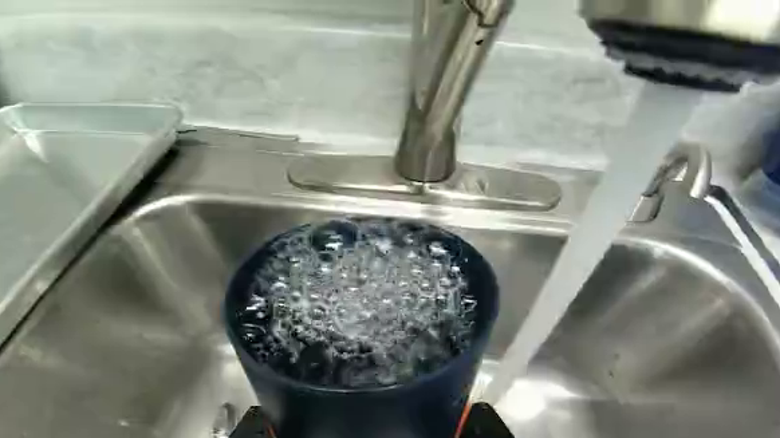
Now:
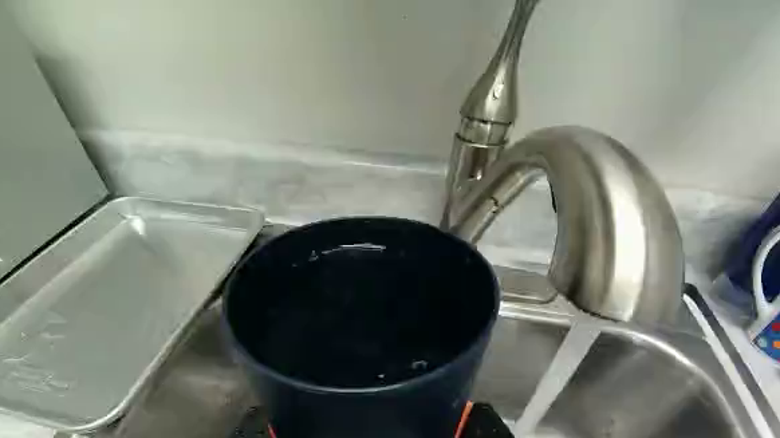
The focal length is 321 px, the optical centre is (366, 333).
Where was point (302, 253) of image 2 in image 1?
moved
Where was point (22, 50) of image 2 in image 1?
out of view
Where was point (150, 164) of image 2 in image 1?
[35, 55]
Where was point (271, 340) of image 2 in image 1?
moved
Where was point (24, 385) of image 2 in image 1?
out of view
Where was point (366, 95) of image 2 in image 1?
out of view
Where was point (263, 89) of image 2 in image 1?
out of view
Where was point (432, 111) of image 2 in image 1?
out of view
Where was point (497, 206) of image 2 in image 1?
[484, 34]
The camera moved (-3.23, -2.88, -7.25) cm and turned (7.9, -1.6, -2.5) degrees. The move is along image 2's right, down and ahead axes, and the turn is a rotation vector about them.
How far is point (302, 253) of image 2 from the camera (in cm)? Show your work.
Same point in image 1: it moved, so can't triangulate
Estimated depth ≈ 11.8 cm
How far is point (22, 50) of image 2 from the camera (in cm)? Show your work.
Same point in image 1: out of view, so can't triangulate
Estimated depth ≈ 31.1 cm
